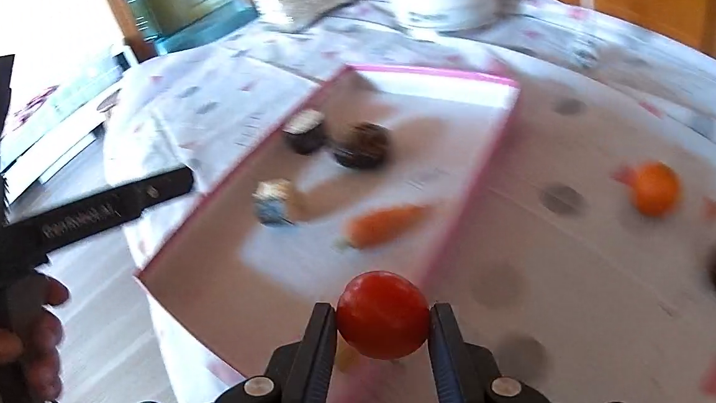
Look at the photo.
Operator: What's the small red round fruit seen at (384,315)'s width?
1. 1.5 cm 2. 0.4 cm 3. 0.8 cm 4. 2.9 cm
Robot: 4
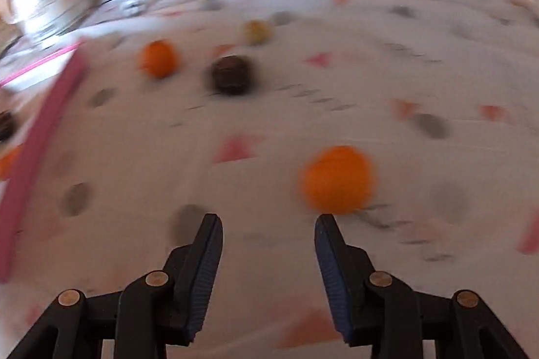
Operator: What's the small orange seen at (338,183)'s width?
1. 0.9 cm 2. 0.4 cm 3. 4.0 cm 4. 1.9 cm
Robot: 3
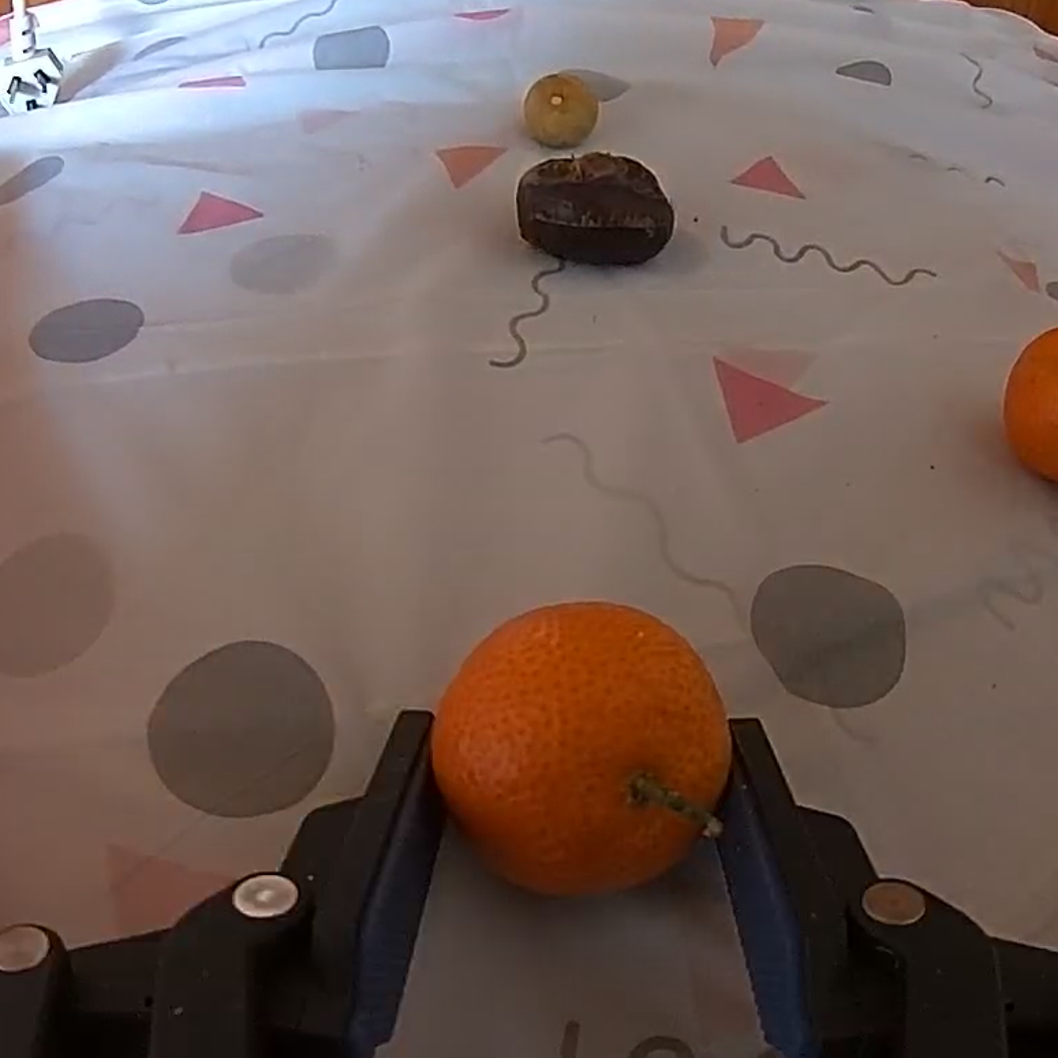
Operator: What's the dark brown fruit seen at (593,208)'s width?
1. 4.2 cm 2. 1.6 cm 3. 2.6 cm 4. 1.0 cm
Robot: 1
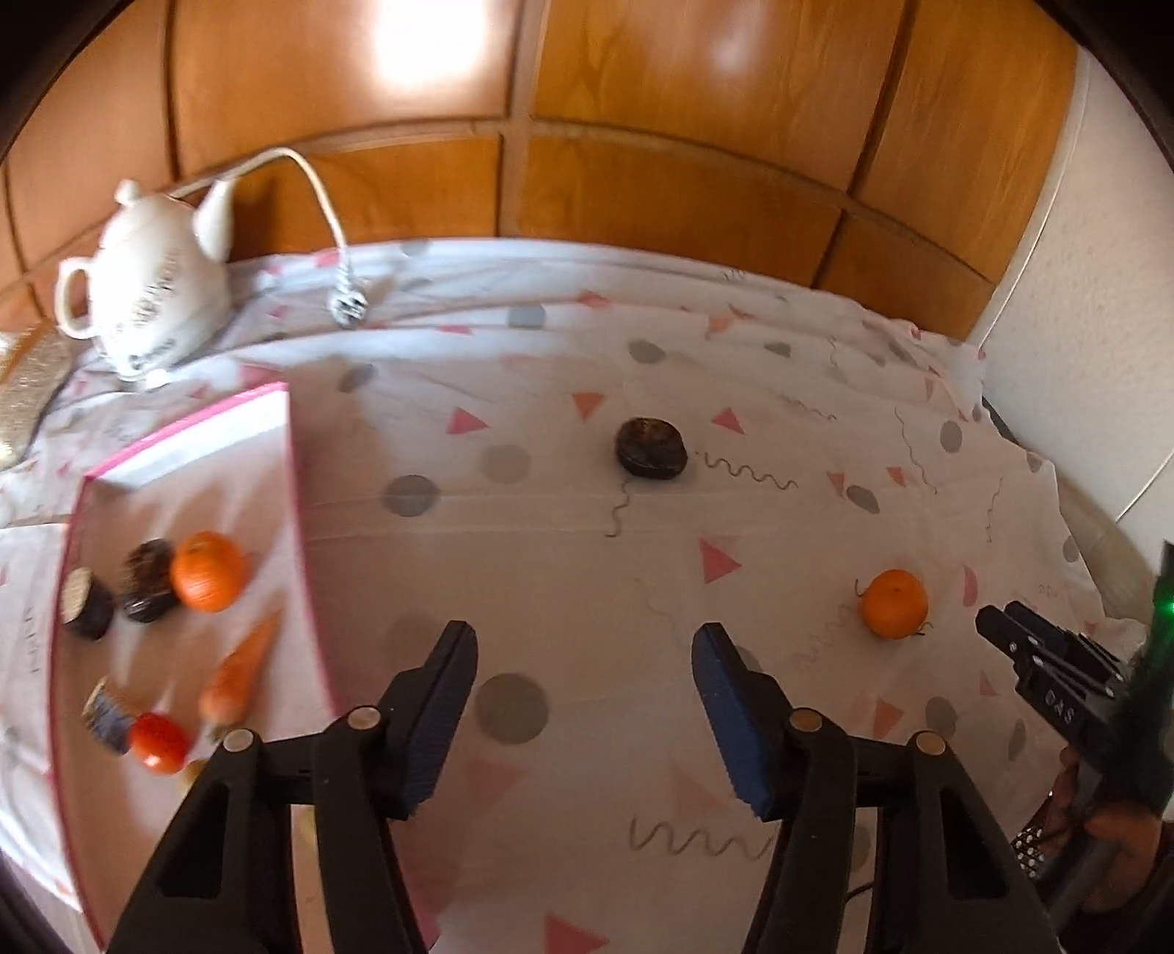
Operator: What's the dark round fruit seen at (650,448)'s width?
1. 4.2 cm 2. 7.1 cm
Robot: 1
